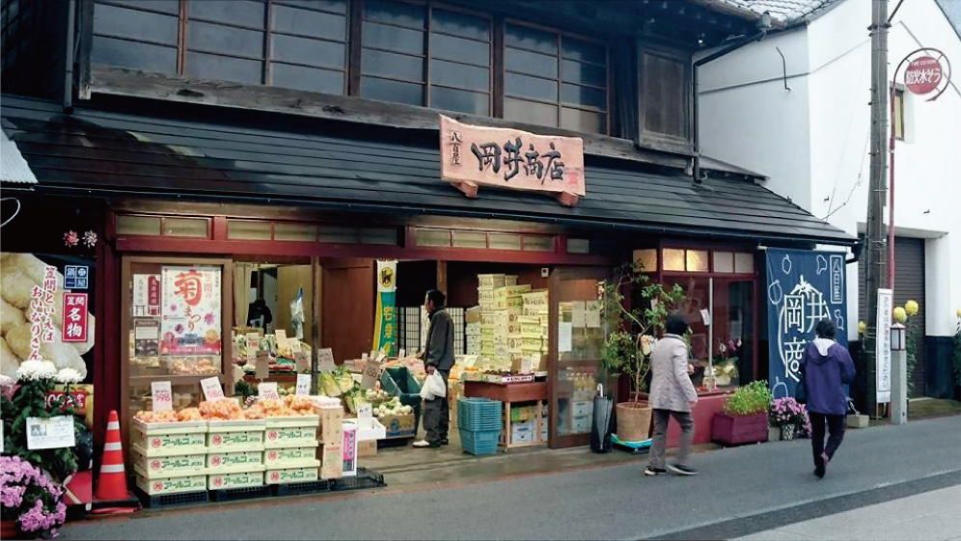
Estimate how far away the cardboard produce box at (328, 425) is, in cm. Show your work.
Opposite edges: (329, 407), (329, 443)
Actual size ~ 37.3 cm
Size in pixels = 443 - 407 = 36 px
Focal length ~ 870 px
Distance from the camera = focal length * actual size / size in pixels = 870 * 37.3 / 36 = 901.4 cm
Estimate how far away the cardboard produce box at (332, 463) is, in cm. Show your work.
Opposite edges: (331, 444), (331, 478)
Actual size ~ 35.5 cm
Size in pixels = 478 - 444 = 34 px
Distance from the camera = focal length * actual size / size in pixels = 870 * 35.5 / 34 = 908.4 cm
